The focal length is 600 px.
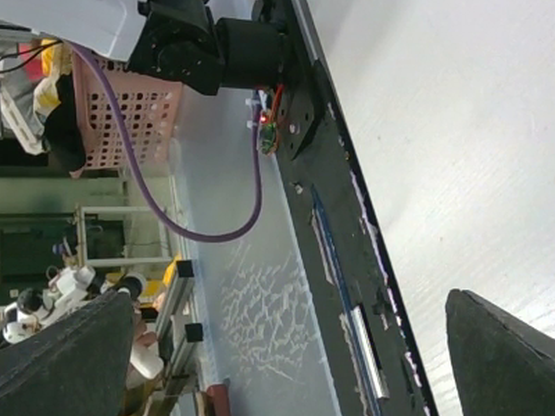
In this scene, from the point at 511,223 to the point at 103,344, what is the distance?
0.234m

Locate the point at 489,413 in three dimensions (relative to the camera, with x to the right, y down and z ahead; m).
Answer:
(0.041, 0.040, 0.114)

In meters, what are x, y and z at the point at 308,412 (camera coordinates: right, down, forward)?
(0.028, 0.184, 0.529)

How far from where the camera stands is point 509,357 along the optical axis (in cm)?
10.3

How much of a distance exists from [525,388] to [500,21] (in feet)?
0.839

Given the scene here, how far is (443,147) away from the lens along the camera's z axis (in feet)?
1.160

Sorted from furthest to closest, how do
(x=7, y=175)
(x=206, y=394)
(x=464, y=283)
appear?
(x=7, y=175), (x=206, y=394), (x=464, y=283)

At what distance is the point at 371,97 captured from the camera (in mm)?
431

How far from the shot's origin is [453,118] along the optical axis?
0.344m

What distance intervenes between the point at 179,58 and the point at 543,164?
1.045ft

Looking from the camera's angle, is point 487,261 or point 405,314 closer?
point 487,261

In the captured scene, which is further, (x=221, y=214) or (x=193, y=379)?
(x=193, y=379)

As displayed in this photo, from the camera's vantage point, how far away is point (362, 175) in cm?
44.3

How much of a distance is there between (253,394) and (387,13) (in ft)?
1.461

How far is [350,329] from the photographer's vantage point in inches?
17.82

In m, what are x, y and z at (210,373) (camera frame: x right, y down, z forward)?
(-0.095, 0.236, 0.843)

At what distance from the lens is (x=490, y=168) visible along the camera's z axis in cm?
31.4

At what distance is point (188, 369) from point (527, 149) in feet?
2.498

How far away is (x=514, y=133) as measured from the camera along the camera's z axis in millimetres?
298

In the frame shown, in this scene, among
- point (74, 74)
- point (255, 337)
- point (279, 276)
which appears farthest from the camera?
point (74, 74)

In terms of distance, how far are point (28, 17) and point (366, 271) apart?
1.038 feet

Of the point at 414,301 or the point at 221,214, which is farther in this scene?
the point at 221,214

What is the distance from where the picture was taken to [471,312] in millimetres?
126
